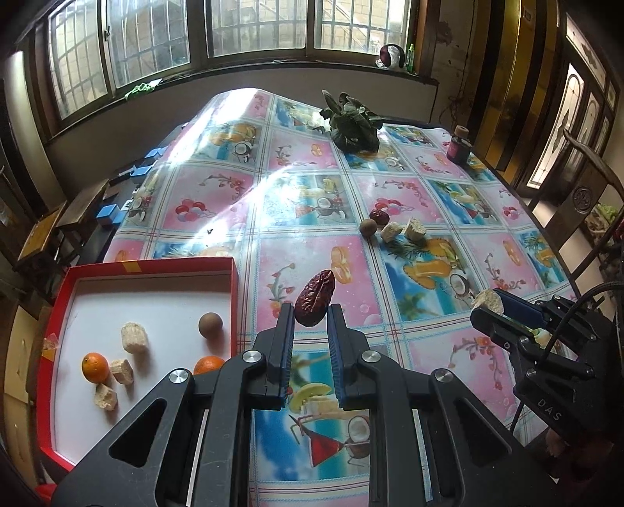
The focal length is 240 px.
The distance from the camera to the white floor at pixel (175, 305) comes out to 230 mm.
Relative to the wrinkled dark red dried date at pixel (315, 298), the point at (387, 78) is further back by 914 mm.
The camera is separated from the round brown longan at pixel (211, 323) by 203 mm.
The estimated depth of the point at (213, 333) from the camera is 203 mm.
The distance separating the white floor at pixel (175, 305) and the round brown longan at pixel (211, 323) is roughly 62 mm.
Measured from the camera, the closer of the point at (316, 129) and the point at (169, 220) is the point at (169, 220).
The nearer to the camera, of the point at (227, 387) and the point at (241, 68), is the point at (227, 387).
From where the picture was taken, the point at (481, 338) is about 215 mm away.
